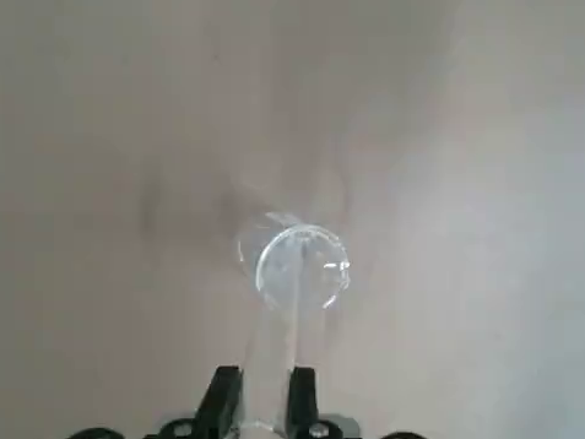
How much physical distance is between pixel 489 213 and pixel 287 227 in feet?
0.509

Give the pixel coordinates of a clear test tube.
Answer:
[279, 342]

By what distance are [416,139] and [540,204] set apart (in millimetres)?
122

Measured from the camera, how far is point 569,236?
0.373 m

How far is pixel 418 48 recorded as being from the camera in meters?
0.299

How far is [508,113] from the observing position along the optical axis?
1.084 feet

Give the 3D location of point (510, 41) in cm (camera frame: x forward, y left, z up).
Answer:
(31.9, -14.5, 11.9)

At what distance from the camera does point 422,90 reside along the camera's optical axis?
1.001 ft

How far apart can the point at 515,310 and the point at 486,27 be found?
0.692ft

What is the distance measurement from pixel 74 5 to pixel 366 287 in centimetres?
23.3

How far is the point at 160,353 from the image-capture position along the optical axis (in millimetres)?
282

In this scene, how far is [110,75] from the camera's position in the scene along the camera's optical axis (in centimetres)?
24.4

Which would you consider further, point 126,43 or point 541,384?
point 541,384

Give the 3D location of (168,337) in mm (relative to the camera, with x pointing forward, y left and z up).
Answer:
(282, 74, -71)

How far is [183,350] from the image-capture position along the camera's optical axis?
0.286 meters

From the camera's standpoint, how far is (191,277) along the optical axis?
0.279 metres

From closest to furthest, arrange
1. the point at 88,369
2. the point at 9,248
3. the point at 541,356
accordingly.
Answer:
the point at 9,248, the point at 88,369, the point at 541,356
